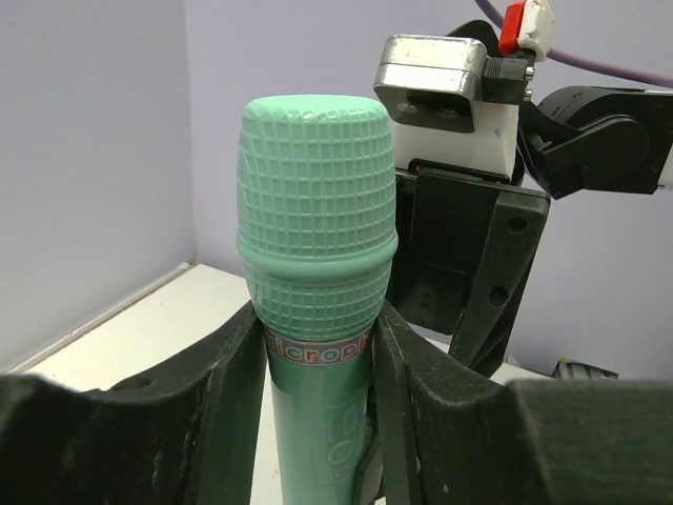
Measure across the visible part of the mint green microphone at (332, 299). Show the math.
Real size ≈ 3.9 cm
Edges: (251, 299), (383, 299)
Apparent size = 383 − 251 = 132 px
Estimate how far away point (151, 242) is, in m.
0.76
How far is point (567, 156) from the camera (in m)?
0.23
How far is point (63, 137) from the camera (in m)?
0.54
